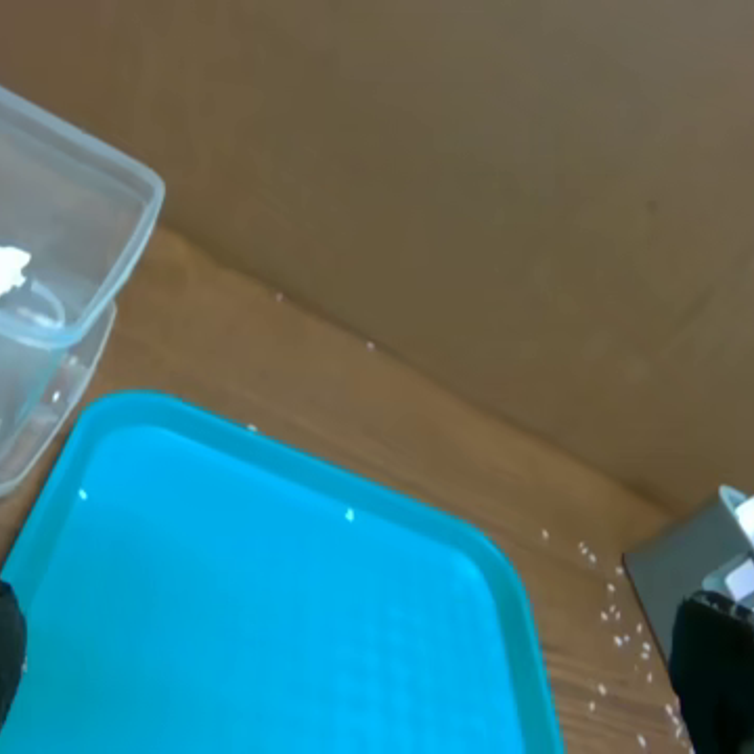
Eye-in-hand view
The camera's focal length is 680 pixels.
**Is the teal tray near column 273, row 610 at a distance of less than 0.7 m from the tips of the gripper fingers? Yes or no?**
yes

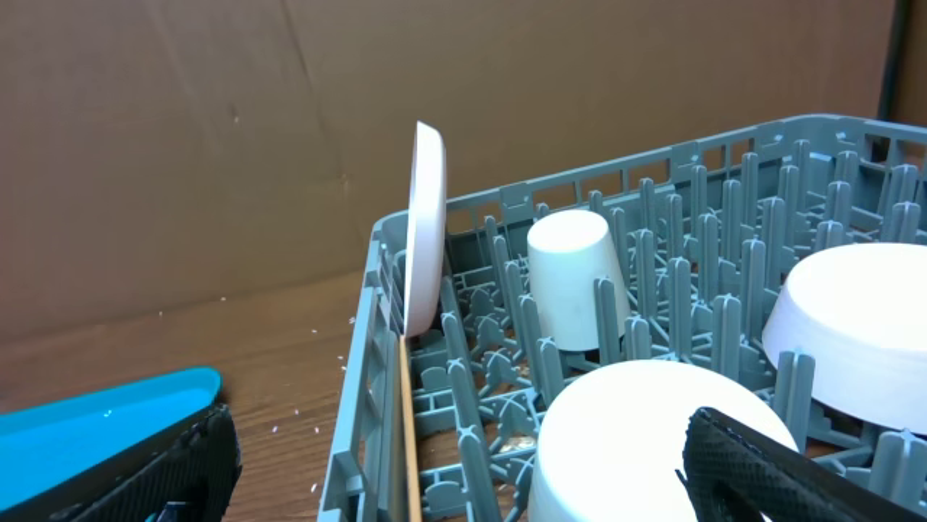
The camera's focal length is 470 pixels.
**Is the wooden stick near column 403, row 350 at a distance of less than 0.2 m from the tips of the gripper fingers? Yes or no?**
no

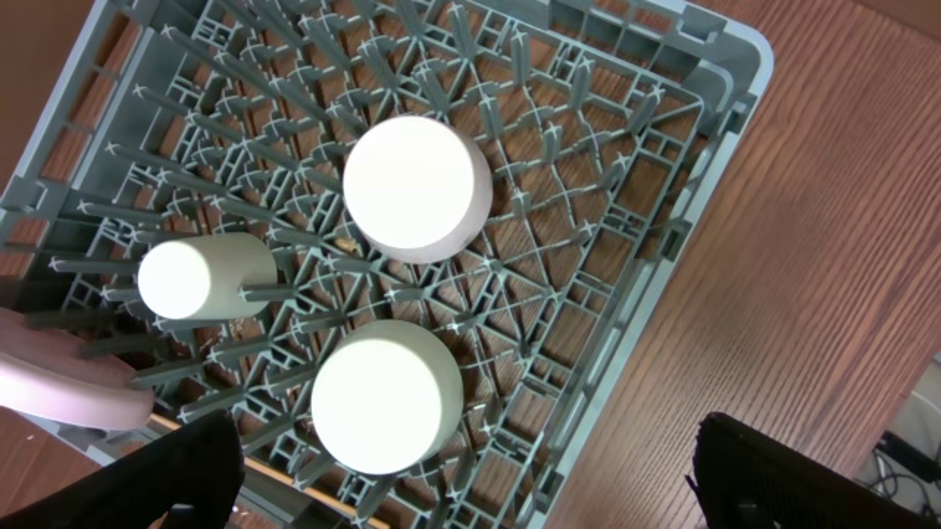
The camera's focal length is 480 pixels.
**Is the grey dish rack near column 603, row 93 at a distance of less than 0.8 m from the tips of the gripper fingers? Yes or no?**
yes

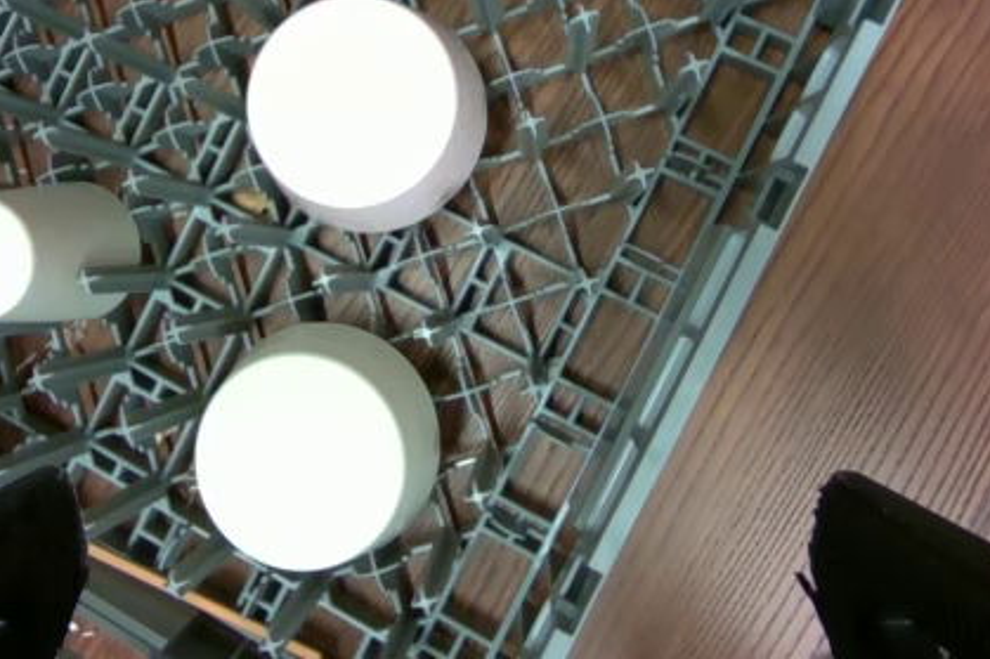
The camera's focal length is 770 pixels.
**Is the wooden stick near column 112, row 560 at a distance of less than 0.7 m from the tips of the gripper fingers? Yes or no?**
yes

